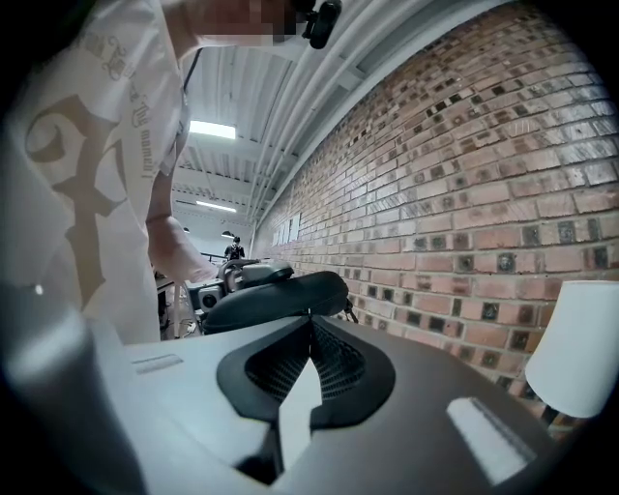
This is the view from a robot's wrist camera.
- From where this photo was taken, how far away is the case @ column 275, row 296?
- 0.12 m
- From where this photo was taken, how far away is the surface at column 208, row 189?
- 3.74 m
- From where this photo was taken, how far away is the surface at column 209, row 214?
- 4.10 m
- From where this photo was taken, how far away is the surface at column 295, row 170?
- 2.12 m
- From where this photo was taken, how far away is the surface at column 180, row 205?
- 3.77 m
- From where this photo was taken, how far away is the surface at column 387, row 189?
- 0.58 m
